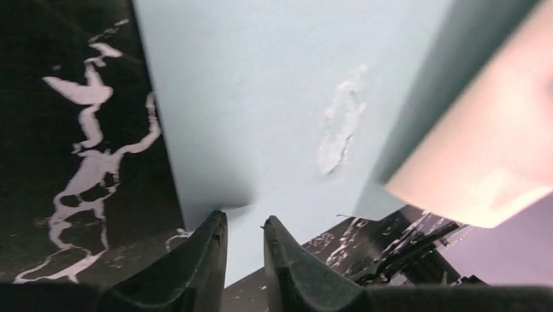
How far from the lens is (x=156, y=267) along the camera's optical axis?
8.5cm

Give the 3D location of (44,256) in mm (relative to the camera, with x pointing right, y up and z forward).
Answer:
(-71, -31, 106)

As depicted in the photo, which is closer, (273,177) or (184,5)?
(184,5)

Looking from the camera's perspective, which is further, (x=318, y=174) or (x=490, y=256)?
(x=490, y=256)

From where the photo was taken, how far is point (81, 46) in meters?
0.071

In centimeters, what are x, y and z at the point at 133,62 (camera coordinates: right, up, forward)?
(-3.1, 2.0, 8.0)

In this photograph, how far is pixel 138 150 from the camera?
9.9 centimetres

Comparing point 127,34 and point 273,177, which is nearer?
point 127,34

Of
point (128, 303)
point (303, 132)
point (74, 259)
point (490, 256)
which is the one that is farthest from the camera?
point (490, 256)

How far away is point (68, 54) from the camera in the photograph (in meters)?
0.070

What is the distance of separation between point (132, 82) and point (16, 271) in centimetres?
7.2

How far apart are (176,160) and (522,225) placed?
79.5cm

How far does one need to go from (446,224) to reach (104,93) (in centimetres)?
57.2

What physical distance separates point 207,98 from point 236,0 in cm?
2.7

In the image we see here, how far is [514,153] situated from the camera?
164 mm

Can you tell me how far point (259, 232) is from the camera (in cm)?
18.2

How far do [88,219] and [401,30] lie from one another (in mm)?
119

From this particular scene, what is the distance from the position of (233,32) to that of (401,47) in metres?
0.074

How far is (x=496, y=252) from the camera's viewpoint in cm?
76.9

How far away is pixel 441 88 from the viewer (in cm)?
18.3

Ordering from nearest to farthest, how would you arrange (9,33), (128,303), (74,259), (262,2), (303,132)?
(128,303), (9,33), (262,2), (74,259), (303,132)

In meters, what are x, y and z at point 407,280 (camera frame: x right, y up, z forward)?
(0.199, -0.191, 0.568)

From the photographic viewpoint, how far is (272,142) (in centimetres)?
13.3
